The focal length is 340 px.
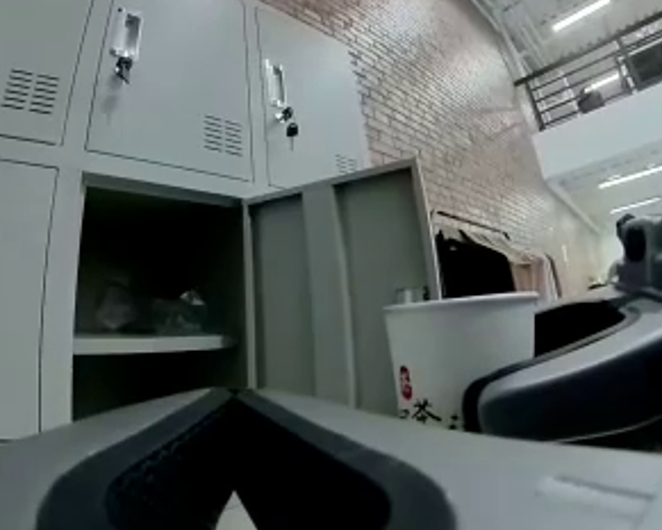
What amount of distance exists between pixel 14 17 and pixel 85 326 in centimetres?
60.6

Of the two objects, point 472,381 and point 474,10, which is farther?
point 474,10

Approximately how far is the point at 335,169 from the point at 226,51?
1.031 ft

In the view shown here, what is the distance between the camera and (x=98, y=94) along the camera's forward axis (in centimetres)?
35.5

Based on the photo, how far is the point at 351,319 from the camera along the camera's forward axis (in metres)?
0.455

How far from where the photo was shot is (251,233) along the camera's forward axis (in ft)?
1.675

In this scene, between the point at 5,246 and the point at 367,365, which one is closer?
the point at 5,246

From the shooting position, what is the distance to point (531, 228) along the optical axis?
3457 mm

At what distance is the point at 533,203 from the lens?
12.302 ft

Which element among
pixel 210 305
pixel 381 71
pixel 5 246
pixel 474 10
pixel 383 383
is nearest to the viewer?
pixel 5 246

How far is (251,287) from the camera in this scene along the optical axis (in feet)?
1.647

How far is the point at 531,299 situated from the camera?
0.147 meters

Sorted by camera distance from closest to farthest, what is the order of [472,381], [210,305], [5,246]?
[472,381], [5,246], [210,305]

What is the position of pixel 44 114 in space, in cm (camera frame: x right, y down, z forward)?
(-34.7, -18.6, 29.9)

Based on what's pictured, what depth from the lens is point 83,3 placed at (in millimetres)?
337

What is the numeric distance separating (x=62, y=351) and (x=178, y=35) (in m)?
0.524

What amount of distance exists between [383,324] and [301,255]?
14.1 centimetres

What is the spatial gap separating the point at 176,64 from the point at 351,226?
1.233 feet

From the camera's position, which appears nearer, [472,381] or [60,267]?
[472,381]

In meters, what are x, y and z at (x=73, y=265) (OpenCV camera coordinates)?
(-0.291, 0.007, 0.321)

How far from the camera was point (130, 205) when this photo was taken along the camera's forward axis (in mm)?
460

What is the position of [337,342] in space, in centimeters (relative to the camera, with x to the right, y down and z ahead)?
(1.0, 9.7, 44.4)

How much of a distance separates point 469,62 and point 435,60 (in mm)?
1005
